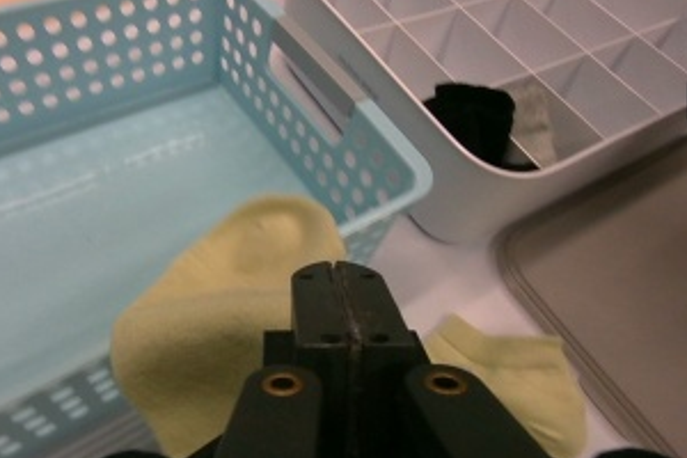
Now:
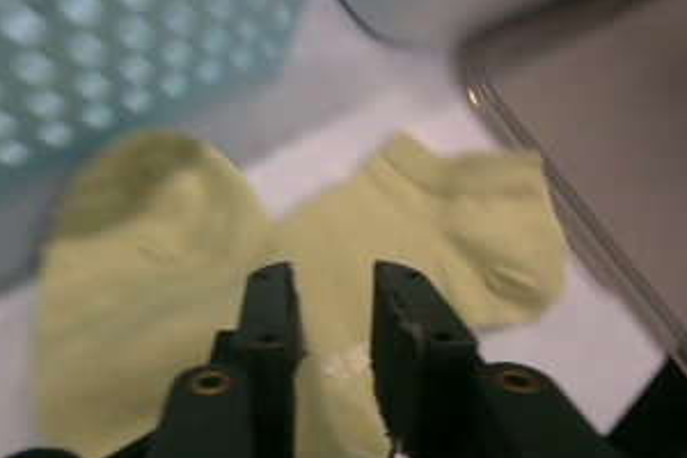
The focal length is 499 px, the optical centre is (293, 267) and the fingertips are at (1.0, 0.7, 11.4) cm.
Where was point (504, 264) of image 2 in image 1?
[538, 422]
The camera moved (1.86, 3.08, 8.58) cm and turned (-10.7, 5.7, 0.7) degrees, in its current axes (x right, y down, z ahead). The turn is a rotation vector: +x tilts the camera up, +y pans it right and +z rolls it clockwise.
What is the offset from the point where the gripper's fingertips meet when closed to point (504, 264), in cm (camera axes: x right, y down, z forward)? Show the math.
Match in image 1: (538, 422)
Lens distortion: small
Corrected for the turn = (538, 422) rotated by (10.7, -5.7, -0.7) degrees = (472, 318)
Parallax in y = 318 - 264 = 54 px
Pixels from centre = 318 - 267 = 51 px
Depth = (focal length * move down - pixels from centre * move ahead) / parallax = (499 * 3.08 - 51 * 8.58) / 54 = (1536.92 - 437.58) / 54 = 1099.34 / 54 = 20.4 cm
Right of the camera = (x - centre x) * depth / focal length = (504 - 293) * 20.4 / 499 = 8.6 cm
Down from the camera = (y - centre y) * depth / focal length = (264 - 267) * 20.4 / 499 = -0.1 cm
From the fingertips = (right, down, depth) - fingertips = (8.6, -0.1, 20.4) - (1.0, 0.7, 11.4) = (7.6, -0.8, 9.0) cm
Is that point where the fingertips would close? no
